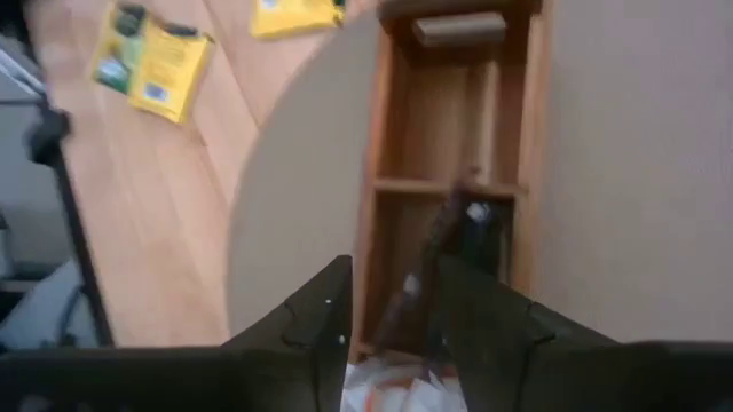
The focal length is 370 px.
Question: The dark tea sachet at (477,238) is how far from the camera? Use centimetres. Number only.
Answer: 15.0

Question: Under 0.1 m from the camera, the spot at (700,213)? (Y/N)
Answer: N.

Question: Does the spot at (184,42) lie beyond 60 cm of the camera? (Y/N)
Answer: N.

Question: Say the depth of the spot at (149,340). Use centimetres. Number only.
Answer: 28.6

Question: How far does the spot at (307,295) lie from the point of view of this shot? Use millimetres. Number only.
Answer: 77

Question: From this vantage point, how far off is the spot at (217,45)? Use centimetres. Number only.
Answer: 29.0

